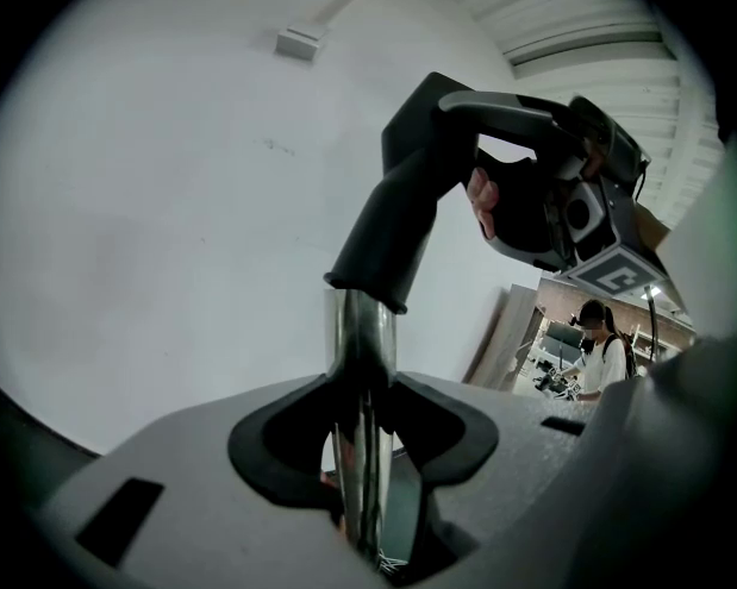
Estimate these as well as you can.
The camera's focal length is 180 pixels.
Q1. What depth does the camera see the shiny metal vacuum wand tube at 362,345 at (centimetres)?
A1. Maybe 8.8 cm.

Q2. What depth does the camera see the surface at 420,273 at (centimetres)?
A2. Maybe 47.3 cm.

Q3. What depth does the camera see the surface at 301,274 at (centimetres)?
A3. Maybe 32.5 cm.

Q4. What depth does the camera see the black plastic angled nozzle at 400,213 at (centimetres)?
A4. Maybe 7.4 cm.

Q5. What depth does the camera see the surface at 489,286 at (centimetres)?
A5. Maybe 71.4 cm.

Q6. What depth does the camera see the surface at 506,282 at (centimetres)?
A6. Maybe 82.0 cm.

